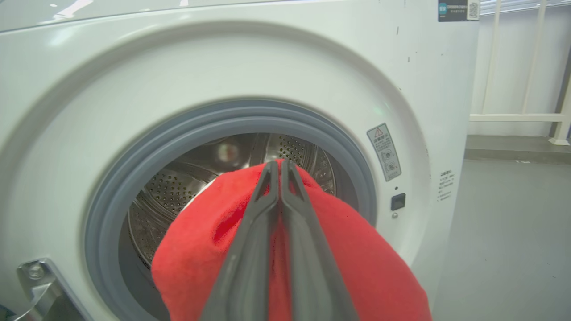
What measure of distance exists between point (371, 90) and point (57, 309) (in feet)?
1.308

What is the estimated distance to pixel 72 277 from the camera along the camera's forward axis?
214 mm

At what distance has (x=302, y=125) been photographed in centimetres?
23.0

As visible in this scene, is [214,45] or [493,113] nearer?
[214,45]

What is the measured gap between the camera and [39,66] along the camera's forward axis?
0.145m

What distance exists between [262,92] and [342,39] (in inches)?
3.47

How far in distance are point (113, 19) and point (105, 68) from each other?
0.037 metres

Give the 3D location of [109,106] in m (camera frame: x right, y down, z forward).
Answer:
(-0.143, -0.040, 0.179)

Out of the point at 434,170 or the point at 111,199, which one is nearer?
the point at 111,199

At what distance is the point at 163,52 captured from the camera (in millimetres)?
174

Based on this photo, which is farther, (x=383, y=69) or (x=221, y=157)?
(x=221, y=157)

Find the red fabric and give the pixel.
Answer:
(366, 258)

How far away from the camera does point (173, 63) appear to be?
7.15 inches

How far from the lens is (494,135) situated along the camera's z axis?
1.591 metres

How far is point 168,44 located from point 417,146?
290 mm

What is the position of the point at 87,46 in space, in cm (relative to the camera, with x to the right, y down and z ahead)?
(-13.8, -7.7, 15.0)

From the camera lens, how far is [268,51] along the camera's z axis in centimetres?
19.8

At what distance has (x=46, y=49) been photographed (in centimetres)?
14.4
